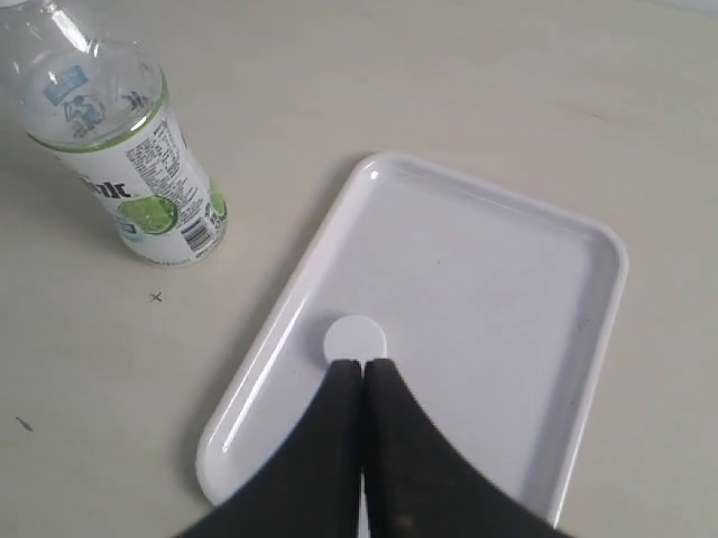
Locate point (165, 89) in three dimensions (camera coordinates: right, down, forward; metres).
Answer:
(-0.096, -0.080, 0.280)

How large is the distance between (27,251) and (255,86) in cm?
21.0

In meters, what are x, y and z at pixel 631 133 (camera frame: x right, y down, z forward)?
(0.204, -0.085, 0.416)

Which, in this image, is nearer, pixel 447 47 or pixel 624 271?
pixel 624 271

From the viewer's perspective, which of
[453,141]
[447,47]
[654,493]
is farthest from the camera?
[447,47]

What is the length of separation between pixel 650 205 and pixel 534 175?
0.080m

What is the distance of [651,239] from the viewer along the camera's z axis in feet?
1.232

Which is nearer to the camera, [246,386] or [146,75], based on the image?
[146,75]

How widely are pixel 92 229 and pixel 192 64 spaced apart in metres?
0.164

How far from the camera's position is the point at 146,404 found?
1.125 ft

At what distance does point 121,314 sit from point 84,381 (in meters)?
0.047

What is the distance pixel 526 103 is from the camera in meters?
0.434

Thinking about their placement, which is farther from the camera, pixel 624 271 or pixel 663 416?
pixel 624 271

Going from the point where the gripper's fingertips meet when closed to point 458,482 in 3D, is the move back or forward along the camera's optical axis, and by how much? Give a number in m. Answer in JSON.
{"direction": "back", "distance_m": 0.048}

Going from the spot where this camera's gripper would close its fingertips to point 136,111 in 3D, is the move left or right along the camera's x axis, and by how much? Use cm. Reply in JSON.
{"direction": "left", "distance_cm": 10.6}

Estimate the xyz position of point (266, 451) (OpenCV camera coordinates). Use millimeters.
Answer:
(-53, 119, 325)

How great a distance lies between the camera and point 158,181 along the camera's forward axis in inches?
11.97

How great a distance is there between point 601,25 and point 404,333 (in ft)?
1.052

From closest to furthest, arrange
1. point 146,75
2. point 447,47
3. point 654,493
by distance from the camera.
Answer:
point 146,75, point 654,493, point 447,47

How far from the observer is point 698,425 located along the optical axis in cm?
32.1

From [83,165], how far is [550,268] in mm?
284

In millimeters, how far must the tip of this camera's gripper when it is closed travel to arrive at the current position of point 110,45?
210

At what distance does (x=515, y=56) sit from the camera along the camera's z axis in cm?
45.7

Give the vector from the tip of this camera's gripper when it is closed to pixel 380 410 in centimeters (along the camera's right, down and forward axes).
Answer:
(0.2, -0.6, -2.7)

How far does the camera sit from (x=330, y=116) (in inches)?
17.21

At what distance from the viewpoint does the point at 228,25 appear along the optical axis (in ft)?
1.598

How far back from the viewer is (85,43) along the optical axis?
238 mm
